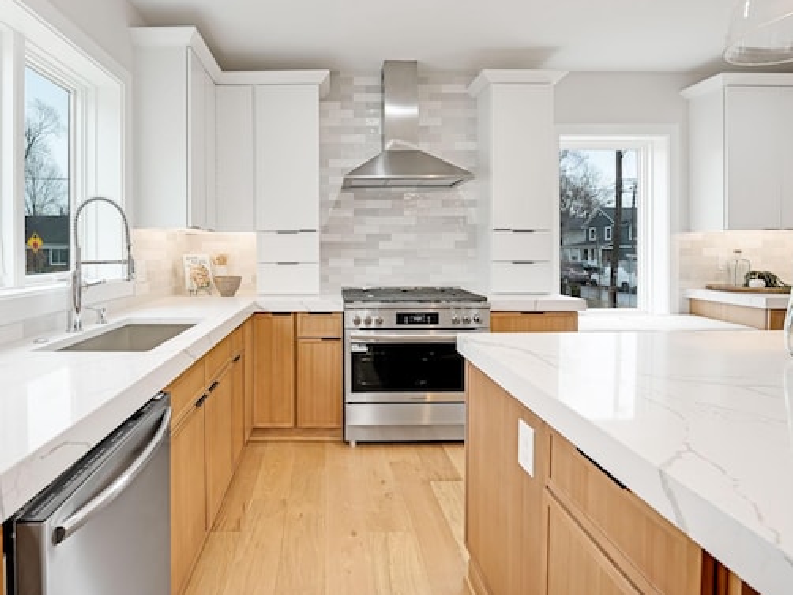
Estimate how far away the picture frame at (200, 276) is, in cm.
364.1
